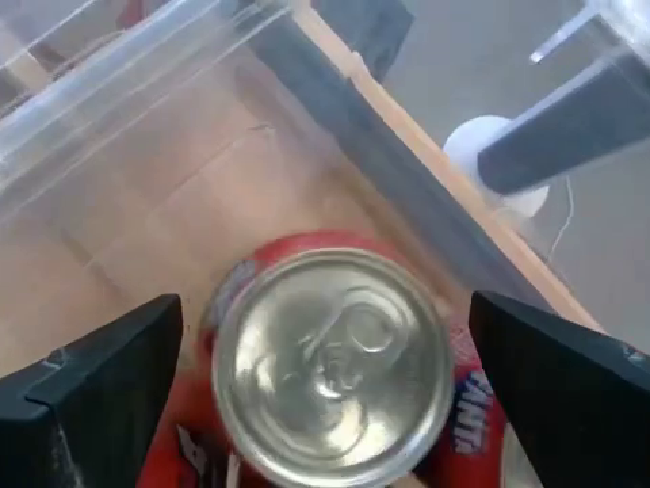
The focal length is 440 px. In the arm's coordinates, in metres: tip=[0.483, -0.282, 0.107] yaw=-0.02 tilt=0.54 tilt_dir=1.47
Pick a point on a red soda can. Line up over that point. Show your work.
Red soda can: pixel (331, 366)
Spot straight below the gripper: (336, 318)
Error right in the image ≈ -0.003 m
Error up in the image ≈ -0.011 m
Image right, in the arm's axes = (cos(yaw), sin(yaw)) = (cos(-0.02), sin(-0.02)) = (1.000, -0.020)
Image up, in the arm's axes = (-sin(yaw), cos(yaw)) = (0.020, 1.000)
Move = error right × image right + error up × image up = -0.003 × (1.000, -0.020) + (-0.011) × (0.020, 1.000) = (-0.003, -0.011) m
Goal = tip + move = (0.483, -0.282) + (-0.003, -0.011) = (0.480, -0.293) m
Distance to move = √((-0.003)² + (-0.011)²) = 0.011 m
Lined up before the move (within 0.02 m)? 0.011 < 0.02, so yes
